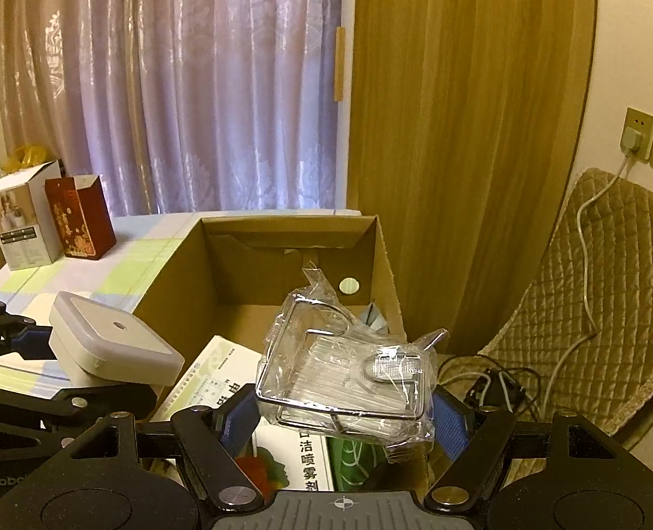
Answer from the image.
Q: Depth reading at the spot at (231, 403)? Measure in cm. Number only.
A: 10.8
Q: What is the depth separation between the spot at (317, 418) and the spot at (275, 170), the farther of the two? Measure in cm. Number only.
A: 139.8
Q: The spot at (548, 302) nearer to the lens than the spot at (285, 84)? Write 1 for yes and 0 for no.
A: 1
Q: Please tell me the depth of the spot at (67, 264) as seen from the camera. Measure in cm. Number only.
A: 56.9
Q: Does the spot at (495, 71) lie beyond 30 cm of the camera? Write 1 for yes and 0 for no.
A: 1
Q: The spot at (67, 264) and the spot at (548, 302): distance? Measure in cm. Number only.
A: 95.2
